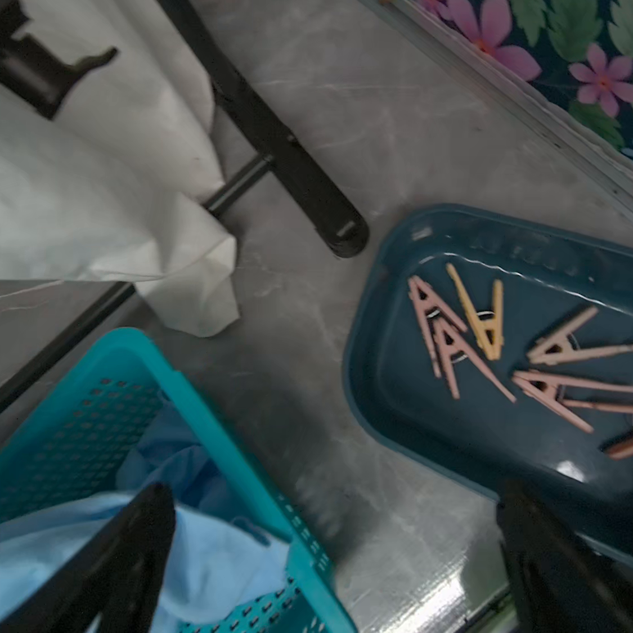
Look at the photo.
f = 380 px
What lateral correction lines the TCP up with the dark tray at [526, 233] (meters)? Number only. Use signs: + is right. 0.143
Need depth of the dark tray at [526, 233] from the camera. (in meters) Number only. 0.274
